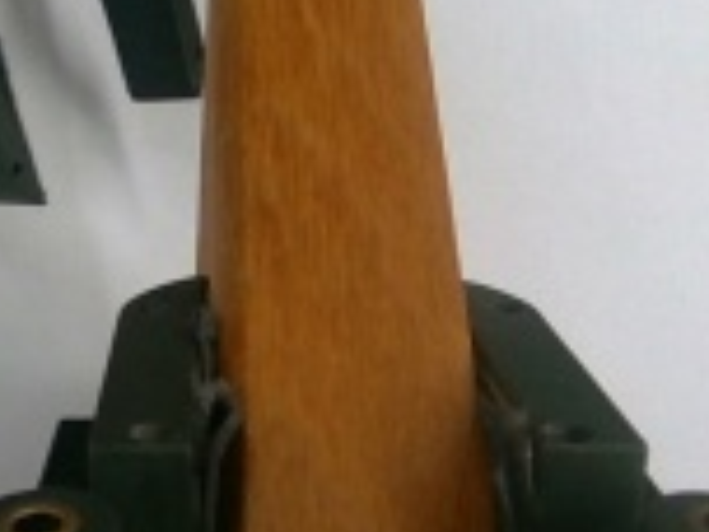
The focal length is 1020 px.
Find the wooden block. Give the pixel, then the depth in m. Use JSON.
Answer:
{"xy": [333, 329], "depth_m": 0.088}

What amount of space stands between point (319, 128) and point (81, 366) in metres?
0.17

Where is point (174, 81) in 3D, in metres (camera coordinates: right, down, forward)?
(-0.047, -0.048, 0.262)

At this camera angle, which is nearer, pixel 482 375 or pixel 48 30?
pixel 482 375

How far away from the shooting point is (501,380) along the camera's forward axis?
8.7 centimetres

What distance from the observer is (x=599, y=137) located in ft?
1.32

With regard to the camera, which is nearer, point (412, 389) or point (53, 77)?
point (412, 389)

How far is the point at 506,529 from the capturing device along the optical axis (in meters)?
0.08

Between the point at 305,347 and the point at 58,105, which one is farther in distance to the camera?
the point at 58,105

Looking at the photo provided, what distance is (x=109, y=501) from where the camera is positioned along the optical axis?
72 mm

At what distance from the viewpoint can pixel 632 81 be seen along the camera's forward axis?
428mm

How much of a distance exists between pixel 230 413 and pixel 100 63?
9.27 inches

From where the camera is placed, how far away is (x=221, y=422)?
3.20 inches

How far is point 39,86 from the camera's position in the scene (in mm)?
282

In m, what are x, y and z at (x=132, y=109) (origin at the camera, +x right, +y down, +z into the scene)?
(-0.065, -0.046, 0.294)

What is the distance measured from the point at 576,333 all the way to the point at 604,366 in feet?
0.05

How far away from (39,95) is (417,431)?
0.742 feet

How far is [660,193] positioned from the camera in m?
0.41
